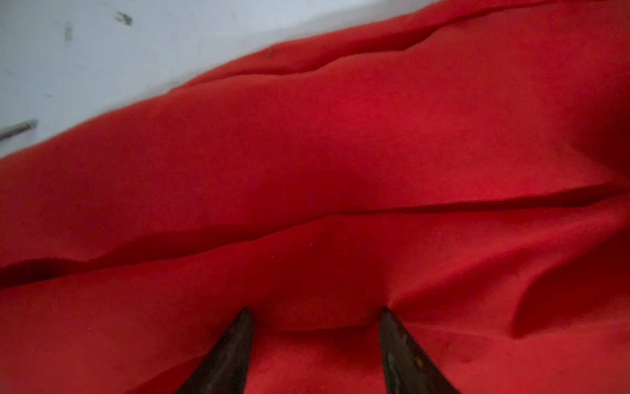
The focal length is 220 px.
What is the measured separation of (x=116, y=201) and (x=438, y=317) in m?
0.133

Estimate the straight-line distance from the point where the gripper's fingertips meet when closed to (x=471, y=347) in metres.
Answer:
0.070

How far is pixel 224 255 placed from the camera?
3.45 inches

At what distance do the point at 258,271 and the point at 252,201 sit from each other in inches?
1.03

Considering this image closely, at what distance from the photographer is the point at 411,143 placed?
3.24 inches

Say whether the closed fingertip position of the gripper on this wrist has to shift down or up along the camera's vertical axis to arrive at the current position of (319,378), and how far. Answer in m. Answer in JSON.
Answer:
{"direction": "down", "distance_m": 0.022}

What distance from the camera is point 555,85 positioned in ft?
0.272

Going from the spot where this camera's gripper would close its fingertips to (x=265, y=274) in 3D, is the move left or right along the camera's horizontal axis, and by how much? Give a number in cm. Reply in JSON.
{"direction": "left", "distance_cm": 1.8}

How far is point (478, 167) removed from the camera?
8.3 cm

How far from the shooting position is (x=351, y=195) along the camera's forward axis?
88 mm

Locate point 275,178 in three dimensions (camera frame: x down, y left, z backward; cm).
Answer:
(-0.5, 1.5, -8.7)

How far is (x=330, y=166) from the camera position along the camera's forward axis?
0.086 m

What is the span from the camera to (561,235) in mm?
87

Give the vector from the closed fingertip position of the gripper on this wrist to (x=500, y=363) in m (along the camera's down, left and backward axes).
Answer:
(0.020, -0.083, -0.003)

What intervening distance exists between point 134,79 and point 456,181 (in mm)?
137

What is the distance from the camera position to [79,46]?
92 millimetres

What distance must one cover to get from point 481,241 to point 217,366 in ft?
0.328

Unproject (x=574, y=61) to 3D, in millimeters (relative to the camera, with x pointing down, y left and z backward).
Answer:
(-45, -97, -82)

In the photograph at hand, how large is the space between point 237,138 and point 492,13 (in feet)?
0.347

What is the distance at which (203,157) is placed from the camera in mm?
84

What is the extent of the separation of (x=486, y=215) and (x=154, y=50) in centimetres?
15.1

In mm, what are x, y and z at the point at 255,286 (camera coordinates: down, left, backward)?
(35, 23, -87)
